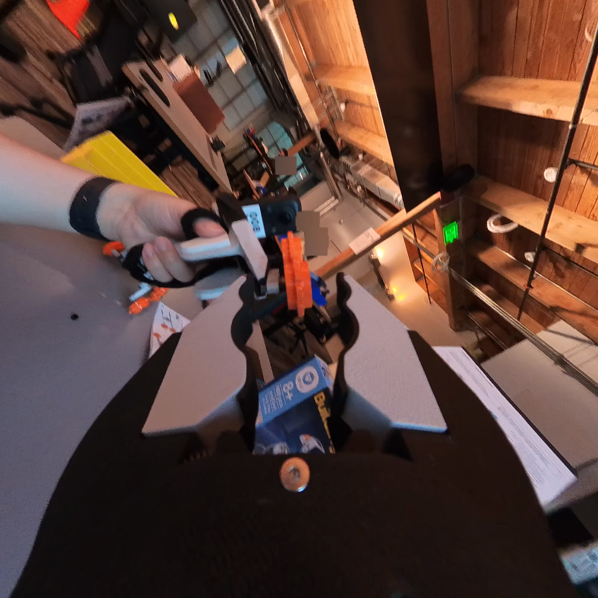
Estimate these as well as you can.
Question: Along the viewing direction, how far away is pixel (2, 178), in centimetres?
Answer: about 22.9 centimetres

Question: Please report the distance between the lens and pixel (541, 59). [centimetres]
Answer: about 210.3 centimetres

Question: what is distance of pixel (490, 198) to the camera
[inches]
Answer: about 126.2 inches

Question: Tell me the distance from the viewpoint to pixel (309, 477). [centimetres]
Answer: about 5.0 centimetres

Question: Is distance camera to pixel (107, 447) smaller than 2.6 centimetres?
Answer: no

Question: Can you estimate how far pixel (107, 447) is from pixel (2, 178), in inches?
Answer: about 12.4 inches

